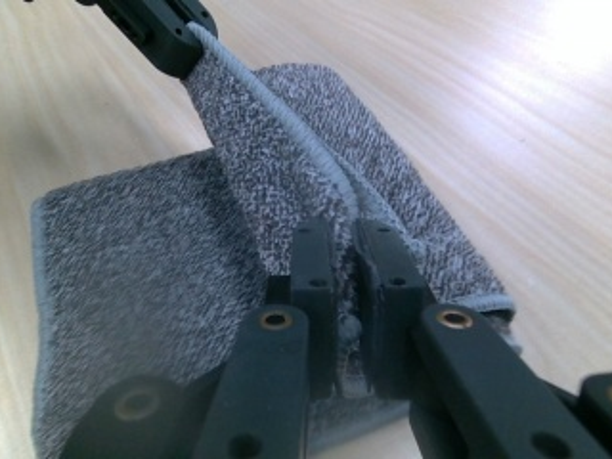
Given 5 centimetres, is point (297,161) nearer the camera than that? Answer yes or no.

no

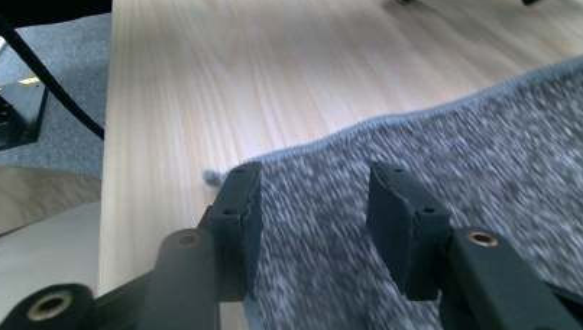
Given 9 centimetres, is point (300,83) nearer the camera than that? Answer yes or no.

no

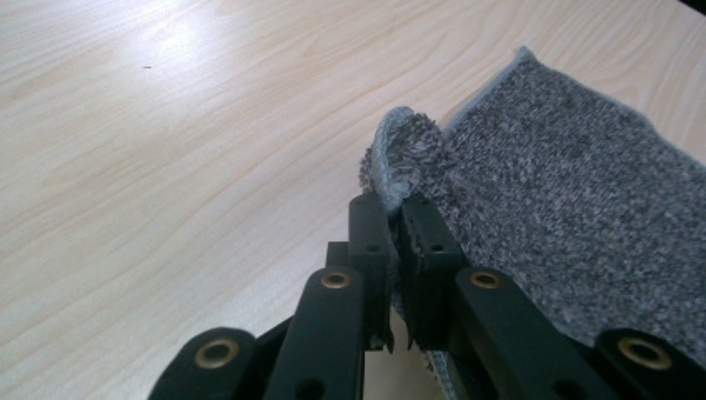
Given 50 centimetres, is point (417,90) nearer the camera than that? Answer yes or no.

yes

